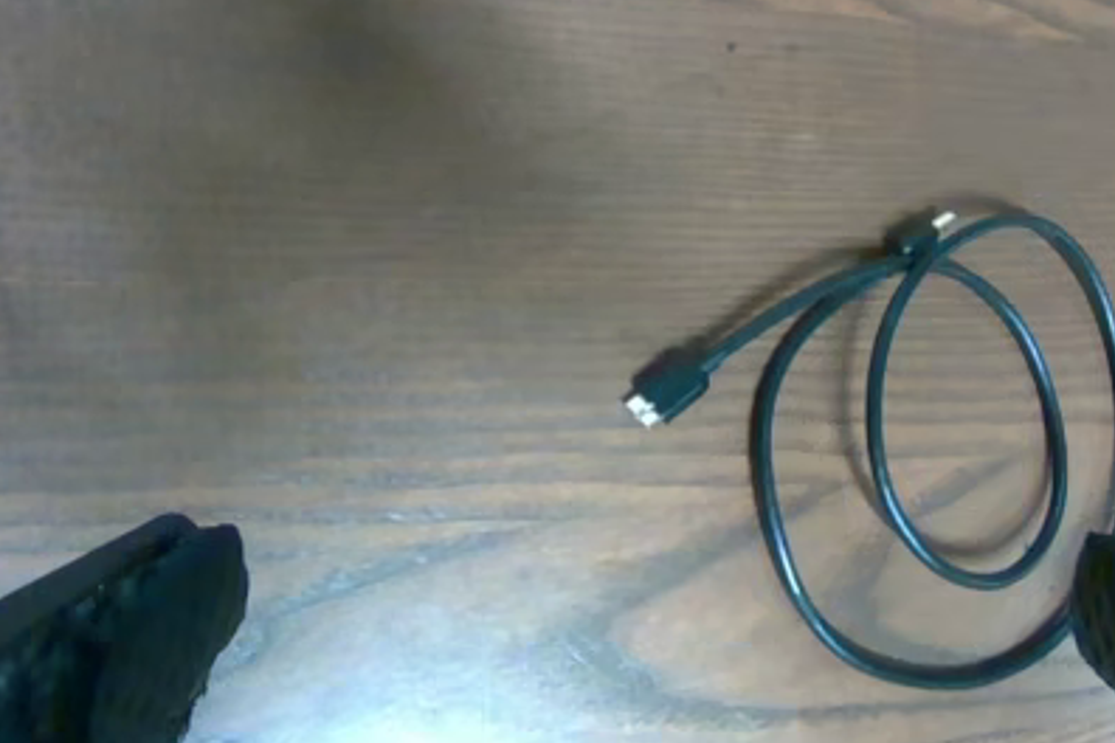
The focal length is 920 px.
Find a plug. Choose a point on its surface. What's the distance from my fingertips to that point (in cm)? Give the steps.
Where the fingertips would meet: at (658, 572), depth: about 9.5 cm
Plug: at (671, 384), depth: about 29.5 cm
Forward = object depth - fingertip depth = 29.5 - 9.5 = 20.0 cm
Right of the fingertips: about 0.2 cm
Down from the fingertips: about 1.0 cm
Straight-line distance = sqrt(forward^2 + right^2 + down^2) = sqrt(20.0^2 + 0.2^2 + 1.0^2) = 20.0 cm
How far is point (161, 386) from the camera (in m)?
0.245
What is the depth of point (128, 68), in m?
0.259
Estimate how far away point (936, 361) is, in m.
0.348
